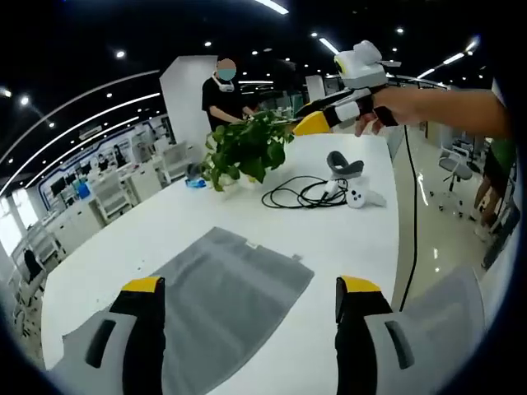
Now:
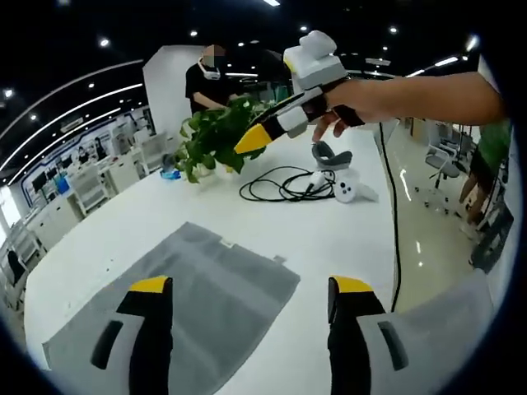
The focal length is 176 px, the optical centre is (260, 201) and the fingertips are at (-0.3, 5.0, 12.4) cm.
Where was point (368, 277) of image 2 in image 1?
[376, 278]
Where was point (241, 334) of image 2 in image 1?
[262, 320]
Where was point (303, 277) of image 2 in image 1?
[316, 272]
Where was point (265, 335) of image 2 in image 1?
[282, 321]
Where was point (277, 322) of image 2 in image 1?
[293, 310]
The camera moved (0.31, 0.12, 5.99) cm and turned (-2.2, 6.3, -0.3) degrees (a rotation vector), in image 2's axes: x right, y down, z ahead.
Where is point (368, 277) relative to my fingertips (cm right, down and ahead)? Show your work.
In image 1: (376, 278)
Lens distortion: too large to triangulate
Depth by eye ≈ 25.0 cm
Right of the camera ≈ 19.6 cm
Down from the camera ≈ 13.8 cm
Offset = (right, down, depth) − fingertips = (19.6, 13.8, 25.0) − (-0.3, 5.0, 12.4) = (19.9, 8.8, 12.6) cm
Between the fingers? no
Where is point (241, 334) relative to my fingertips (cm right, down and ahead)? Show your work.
In image 1: (262, 320)
Lens distortion: too large to triangulate
Depth by eye ≈ 20.7 cm
Right of the camera ≈ -2.8 cm
Down from the camera ≈ 20.1 cm
Offset = (right, down, depth) − fingertips = (-2.8, 20.1, 20.7) − (-0.3, 5.0, 12.4) = (-2.5, 15.1, 8.3) cm
Between the fingers? no
